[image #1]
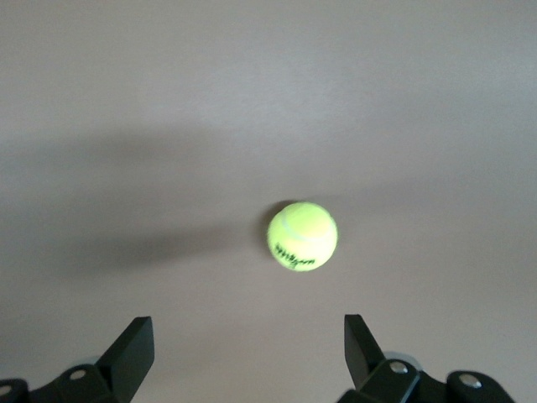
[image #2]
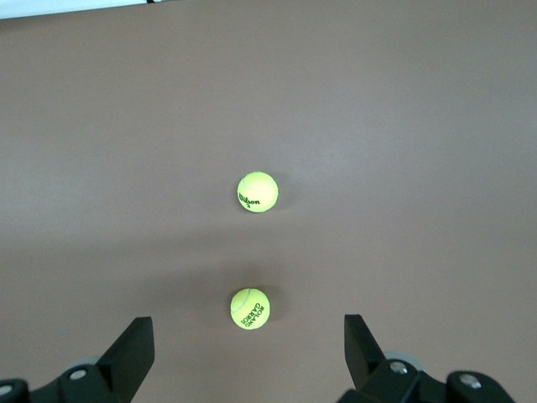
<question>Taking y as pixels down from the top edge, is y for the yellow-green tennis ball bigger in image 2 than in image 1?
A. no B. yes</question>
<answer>B</answer>
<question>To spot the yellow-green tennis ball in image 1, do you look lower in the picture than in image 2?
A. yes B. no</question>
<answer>B</answer>
